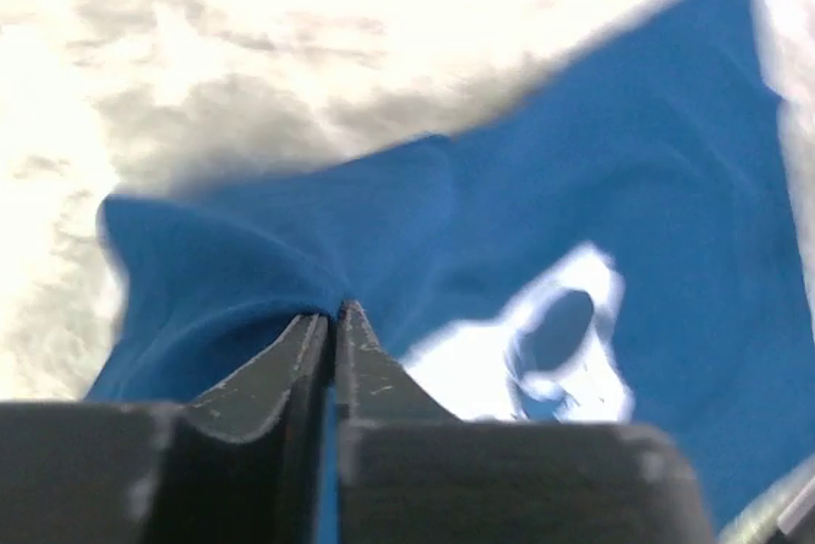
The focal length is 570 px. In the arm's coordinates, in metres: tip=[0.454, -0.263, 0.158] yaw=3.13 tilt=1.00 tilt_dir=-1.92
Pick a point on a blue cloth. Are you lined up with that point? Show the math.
Blue cloth: at (643, 156)
Spot straight below the gripper: (215, 289)
Gap right in the picture ≈ 0.297 m
Gap up in the picture ≈ 0.092 m
Picture right, in the arm's axes = (cos(yaw), sin(yaw)) = (cos(3.13), sin(3.13)) = (-1.000, 0.012)
Picture up, in the arm's axes = (-sin(yaw), cos(yaw)) = (-0.012, -1.000)
Move = gap right · picture right + gap up · picture up = 0.297 · (-1.000, 0.012) + 0.092 · (-0.012, -1.000) = (-0.298, -0.088) m
Goal = tip + move = (0.454, -0.263) + (-0.298, -0.088) = (0.156, -0.351) m
Distance to move = √((-0.298)² + (-0.088)²) = 0.311 m
Lined up (within 0.02 m)? 0.311 ≥ 0.02, so no
